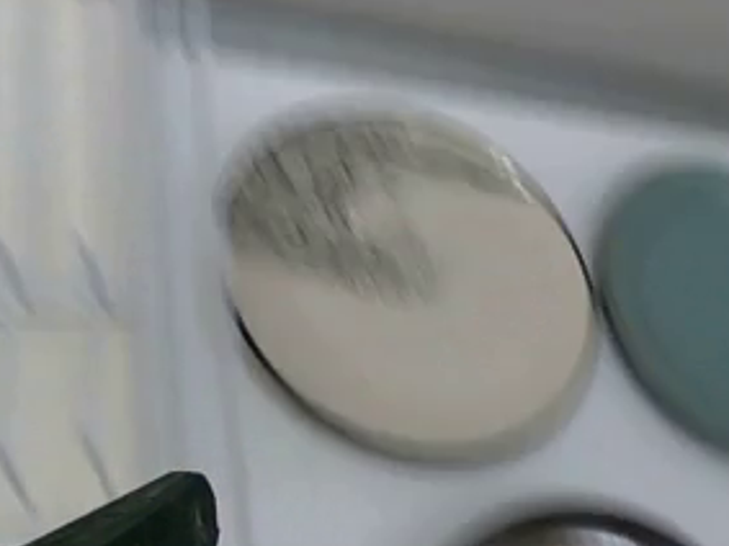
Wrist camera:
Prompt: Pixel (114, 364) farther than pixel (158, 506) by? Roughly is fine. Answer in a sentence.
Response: It's 0.35 meters farther away.

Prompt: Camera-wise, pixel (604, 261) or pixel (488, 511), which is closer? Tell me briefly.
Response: Closer: pixel (488, 511)

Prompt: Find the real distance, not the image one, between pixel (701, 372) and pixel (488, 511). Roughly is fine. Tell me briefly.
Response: Around 0.18 meters, point to point.

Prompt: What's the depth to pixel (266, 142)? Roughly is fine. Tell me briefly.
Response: 0.57 meters or so.

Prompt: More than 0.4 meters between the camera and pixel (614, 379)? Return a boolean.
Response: true

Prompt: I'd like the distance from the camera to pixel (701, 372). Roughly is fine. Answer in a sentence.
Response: It's 0.60 meters away.

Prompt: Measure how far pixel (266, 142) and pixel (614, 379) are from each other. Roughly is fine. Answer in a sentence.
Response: That's roughly 0.24 meters.

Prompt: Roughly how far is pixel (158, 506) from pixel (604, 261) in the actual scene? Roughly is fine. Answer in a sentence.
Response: They're about 0.51 meters apart.

